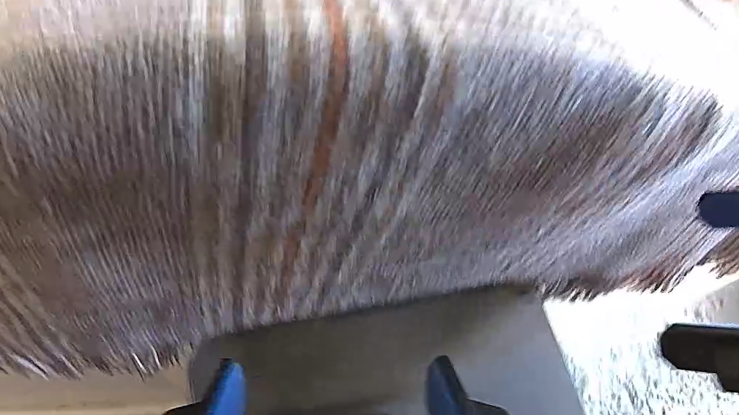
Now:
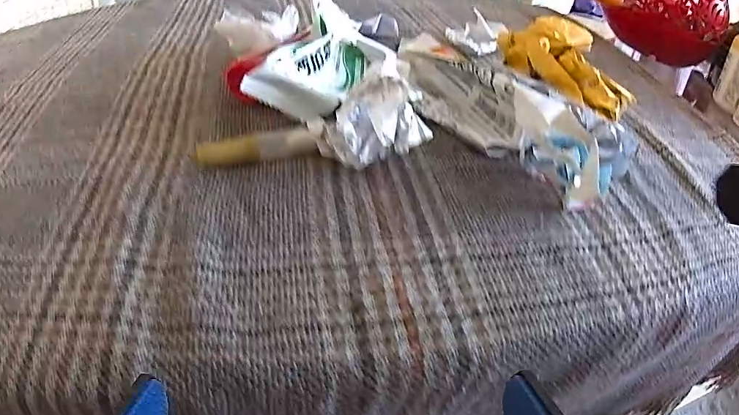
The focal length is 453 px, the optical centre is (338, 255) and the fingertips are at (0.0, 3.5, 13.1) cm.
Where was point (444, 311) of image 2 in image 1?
out of view
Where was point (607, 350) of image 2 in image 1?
[626, 116]
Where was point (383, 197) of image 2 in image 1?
out of view
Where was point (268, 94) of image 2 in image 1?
out of view
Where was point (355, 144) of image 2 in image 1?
out of view
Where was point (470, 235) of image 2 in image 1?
out of view
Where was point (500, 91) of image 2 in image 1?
out of view
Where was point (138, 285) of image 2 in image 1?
out of view
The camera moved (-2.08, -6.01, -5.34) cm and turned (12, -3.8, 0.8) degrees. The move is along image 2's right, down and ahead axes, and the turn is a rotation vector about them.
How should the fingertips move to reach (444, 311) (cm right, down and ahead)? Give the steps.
Match in image 1: out of view, so can't triangulate
Depth by eye ≈ 15.8 cm
Right of the camera = (x - centre x) · depth / focal length = (444 - 338) · 15.8 / 453 = 3.7 cm
Down from the camera = (y - centre y) · depth / focal length = (311 - 255) · 15.8 / 453 = 2.0 cm
Offset = (right, down, depth) - fingertips = (3.7, 2.0, 15.8) - (0.0, 3.5, 13.1) = (3.7, -1.5, 2.7) cm
Between the fingers? no
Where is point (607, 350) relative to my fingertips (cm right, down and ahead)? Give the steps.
Match in image 1: (626, 116)
Lens distortion: too large to triangulate
Depth by eye ≈ 16.5 cm
Right of the camera ≈ 11.5 cm
Down from the camera ≈ 4.1 cm
Offset = (right, down, depth) - fingertips = (11.5, 4.1, 16.5) - (0.0, 3.5, 13.1) = (11.5, 0.6, 3.4) cm
Between the fingers? no
